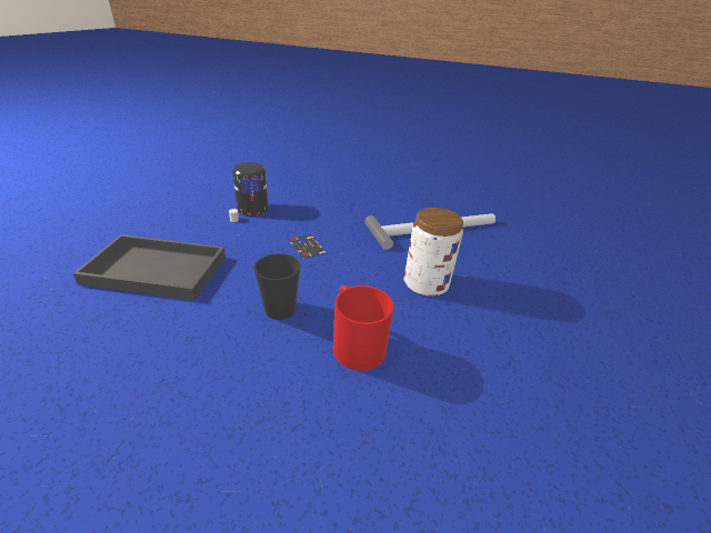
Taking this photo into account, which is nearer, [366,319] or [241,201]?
[366,319]

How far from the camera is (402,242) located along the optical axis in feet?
2.88

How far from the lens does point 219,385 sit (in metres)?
0.54

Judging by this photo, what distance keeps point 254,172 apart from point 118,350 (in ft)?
1.53

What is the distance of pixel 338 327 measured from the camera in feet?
1.80

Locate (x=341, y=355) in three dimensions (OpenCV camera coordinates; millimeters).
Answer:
(-20, 131, 571)

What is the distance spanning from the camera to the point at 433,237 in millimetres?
653

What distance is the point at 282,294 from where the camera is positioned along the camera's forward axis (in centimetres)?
61.3

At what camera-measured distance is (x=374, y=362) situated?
572mm

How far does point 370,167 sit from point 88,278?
840 mm

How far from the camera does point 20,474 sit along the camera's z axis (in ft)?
1.40

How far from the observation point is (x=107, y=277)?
0.67 meters

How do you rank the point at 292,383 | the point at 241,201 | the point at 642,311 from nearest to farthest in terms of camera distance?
the point at 292,383, the point at 642,311, the point at 241,201

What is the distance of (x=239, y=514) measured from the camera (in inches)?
16.07

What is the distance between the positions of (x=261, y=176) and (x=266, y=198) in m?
0.06

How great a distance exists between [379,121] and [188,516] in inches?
63.01

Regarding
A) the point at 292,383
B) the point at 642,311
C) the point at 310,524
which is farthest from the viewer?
the point at 642,311

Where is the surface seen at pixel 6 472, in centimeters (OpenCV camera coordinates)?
(-38.4, 22.7, 42.8)

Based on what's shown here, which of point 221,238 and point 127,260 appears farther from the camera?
point 221,238

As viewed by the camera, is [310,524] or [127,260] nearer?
[310,524]

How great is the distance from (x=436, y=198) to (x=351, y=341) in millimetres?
660

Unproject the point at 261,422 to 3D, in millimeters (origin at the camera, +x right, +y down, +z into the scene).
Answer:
(-120, 199, 496)

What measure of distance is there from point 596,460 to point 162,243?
2.624ft
